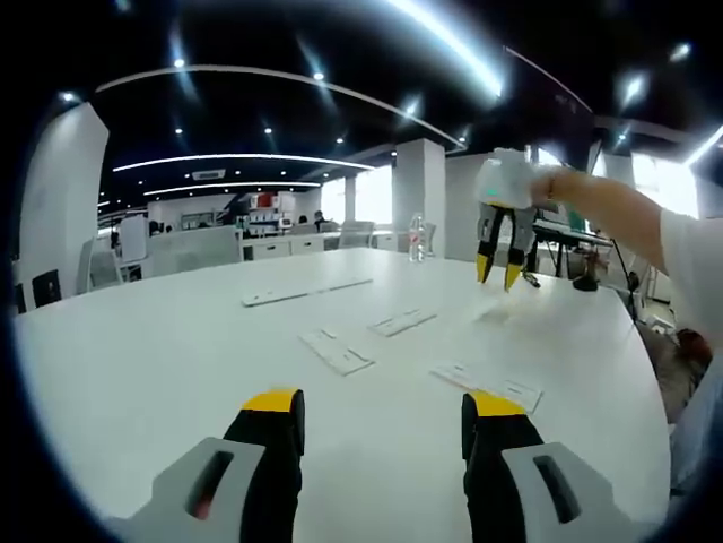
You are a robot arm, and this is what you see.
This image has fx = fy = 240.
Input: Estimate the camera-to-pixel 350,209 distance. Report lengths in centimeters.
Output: Approx. 595 cm
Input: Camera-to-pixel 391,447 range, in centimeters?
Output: Approx. 13 cm
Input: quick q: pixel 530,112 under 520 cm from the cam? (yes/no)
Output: Yes
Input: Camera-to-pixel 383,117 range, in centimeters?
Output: Approx. 335 cm
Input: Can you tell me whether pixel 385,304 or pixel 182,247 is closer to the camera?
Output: Pixel 385,304
